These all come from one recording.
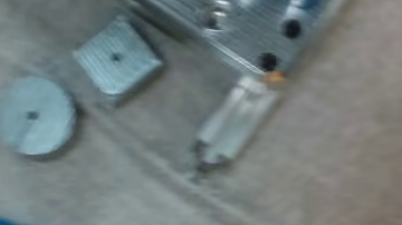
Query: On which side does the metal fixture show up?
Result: left
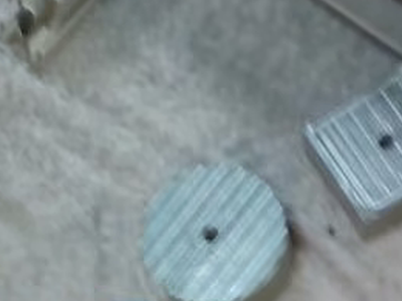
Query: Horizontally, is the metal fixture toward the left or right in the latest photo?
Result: right
